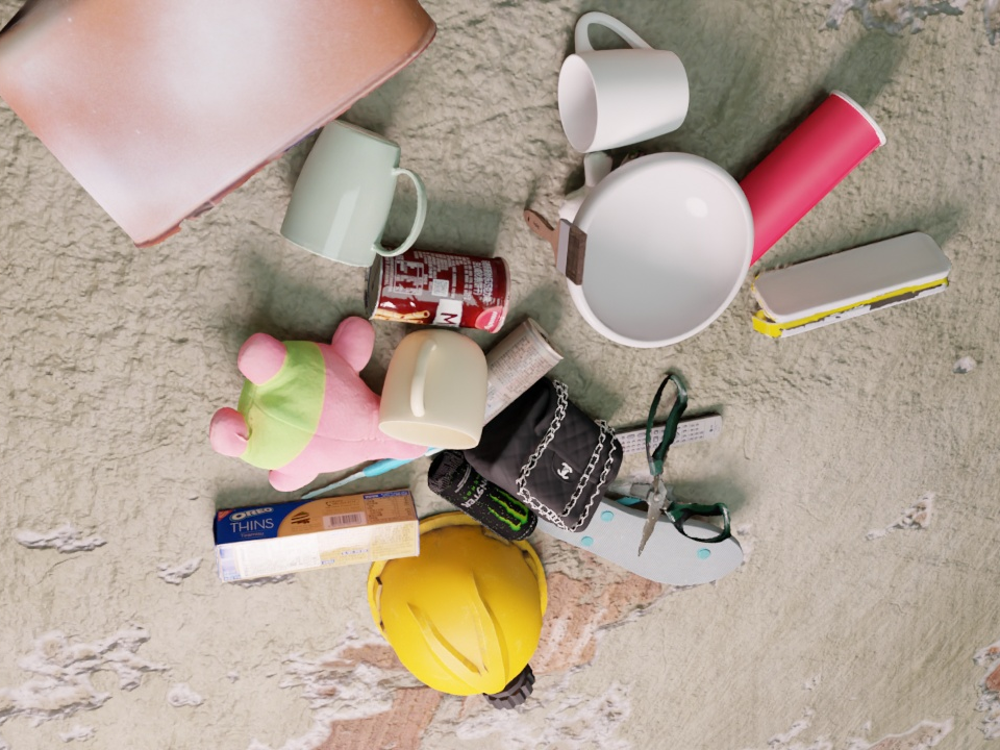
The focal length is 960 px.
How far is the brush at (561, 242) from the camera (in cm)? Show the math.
Edges: (529, 209), (580, 284)
Physical size across the view ~ 8.0 cm
Size in pixels = sqrt((580 - 529)**2 + (284 - 209)**2) = 91 px
Distance from the camera = focal length * physical size / size in pixels = 960 * 8.0 / 91 = 84.4 cm
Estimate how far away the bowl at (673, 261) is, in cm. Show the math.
Edges: (658, 153), (658, 347)
Physical size across the view ~ 17.6 cm
Size in pixels = 347 - 153 = 194 px
Distance from the camera = focal length * physical size / size in pixels = 960 * 17.6 / 194 = 87.1 cm
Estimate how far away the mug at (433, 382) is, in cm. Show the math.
Edges: (433, 329), (433, 448)
Physical size across the view ~ 11.0 cm
Size in pixels = 448 - 329 = 119 px
Distance from the camera = focal length * physical size / size in pixels = 960 * 11.0 / 119 = 88.7 cm
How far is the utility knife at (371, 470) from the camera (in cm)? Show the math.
Edges: (300, 497), (431, 448)
Physical size across the view ~ 14.6 cm
Size in pixels = sqrt((431 - 300)**2 + (497 - 448)**2) = 140 px
Distance from the camera = focal length * physical size / size in pixels = 960 * 14.6 / 140 = 100.1 cm
